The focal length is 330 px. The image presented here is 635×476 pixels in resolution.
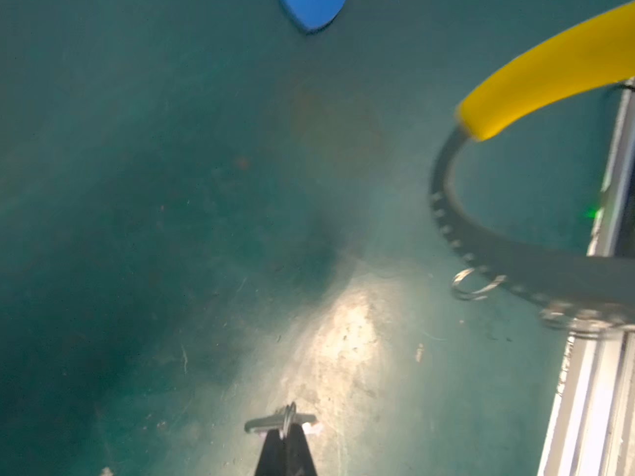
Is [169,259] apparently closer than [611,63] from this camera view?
No

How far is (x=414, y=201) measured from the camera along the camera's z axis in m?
0.249

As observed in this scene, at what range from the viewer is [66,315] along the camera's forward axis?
14.5 cm

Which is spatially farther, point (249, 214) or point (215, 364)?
point (249, 214)

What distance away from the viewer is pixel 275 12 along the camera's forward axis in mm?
229

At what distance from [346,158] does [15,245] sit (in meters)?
0.192

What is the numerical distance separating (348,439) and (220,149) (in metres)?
0.177

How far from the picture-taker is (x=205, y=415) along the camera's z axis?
16.3 centimetres

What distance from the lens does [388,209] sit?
23.8cm

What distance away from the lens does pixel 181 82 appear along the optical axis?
0.192 meters

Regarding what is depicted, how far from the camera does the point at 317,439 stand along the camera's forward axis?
0.186 metres

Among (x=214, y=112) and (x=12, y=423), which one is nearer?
(x=12, y=423)

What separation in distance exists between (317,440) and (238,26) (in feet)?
0.796

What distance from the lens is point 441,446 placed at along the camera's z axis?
0.221m

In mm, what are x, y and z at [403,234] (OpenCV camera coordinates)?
(58, -1, 239)

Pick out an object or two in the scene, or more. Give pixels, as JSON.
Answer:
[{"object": "keyring", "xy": [584, 284]}, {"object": "keys", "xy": [267, 423]}]

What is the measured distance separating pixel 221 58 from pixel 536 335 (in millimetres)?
299

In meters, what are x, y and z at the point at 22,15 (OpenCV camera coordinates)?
(-0.155, -0.109, 0.162)
